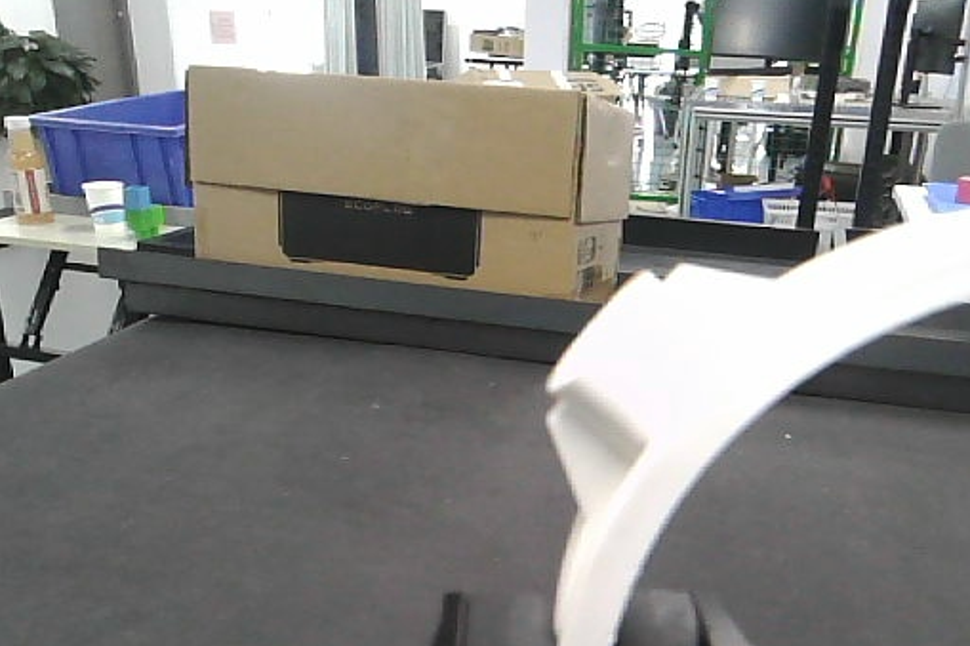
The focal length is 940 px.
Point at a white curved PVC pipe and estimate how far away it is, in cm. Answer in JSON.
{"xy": [694, 351], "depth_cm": 9.4}
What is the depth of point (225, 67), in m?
1.018
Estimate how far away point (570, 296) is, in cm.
102.1
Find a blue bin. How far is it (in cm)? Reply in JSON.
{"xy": [126, 140], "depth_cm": 165.9}
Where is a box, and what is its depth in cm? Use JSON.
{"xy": [477, 187], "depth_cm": 100.2}
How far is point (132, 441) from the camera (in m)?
0.832
